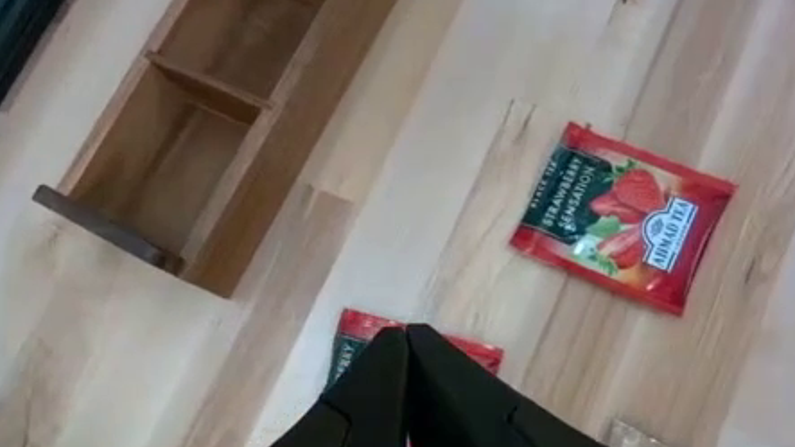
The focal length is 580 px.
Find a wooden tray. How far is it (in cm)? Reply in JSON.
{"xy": [214, 121], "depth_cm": 30.1}
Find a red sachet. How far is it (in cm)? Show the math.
Location: (625, 210)
Opposite edges: (540, 181), (702, 250)
Span in pixels = √((702 − 540)² + (250 − 181)²) = 176 px
Real span ≈ 7.3 cm
Depth = focal length × real span / span in pixels = 580 × 7.3 / 176 = 24.1 cm
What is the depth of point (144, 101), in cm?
27.4
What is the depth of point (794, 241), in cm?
24.1
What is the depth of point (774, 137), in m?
0.253
